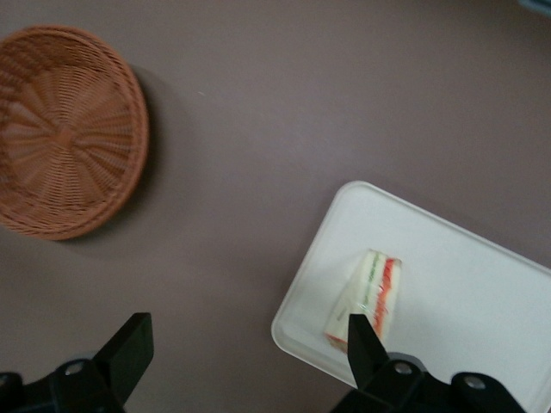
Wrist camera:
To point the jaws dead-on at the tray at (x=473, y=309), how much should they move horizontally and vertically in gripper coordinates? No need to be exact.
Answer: 11 inches right / 5 inches down
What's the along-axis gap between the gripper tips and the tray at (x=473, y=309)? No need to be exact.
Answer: about 11 inches
